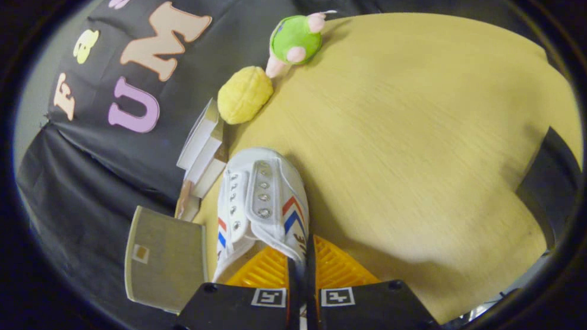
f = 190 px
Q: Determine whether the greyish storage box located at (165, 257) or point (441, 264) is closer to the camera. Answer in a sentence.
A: Of the greyish storage box located at (165, 257) and point (441, 264), the shallower in depth is point (441, 264).
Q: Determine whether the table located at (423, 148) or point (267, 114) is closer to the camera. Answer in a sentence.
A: Of the table located at (423, 148) and point (267, 114), the shallower in depth is the table located at (423, 148).
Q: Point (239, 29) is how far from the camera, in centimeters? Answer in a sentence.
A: From where the picture was taken, point (239, 29) is about 60.4 centimeters away.
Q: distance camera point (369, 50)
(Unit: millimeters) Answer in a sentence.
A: The range from the camera to point (369, 50) is 245 millimeters.
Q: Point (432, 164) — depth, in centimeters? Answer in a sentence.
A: Seen from the camera, point (432, 164) lies at a depth of 12.1 centimeters.
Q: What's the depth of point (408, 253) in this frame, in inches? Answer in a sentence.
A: Point (408, 253) is at a depth of 4.1 inches.
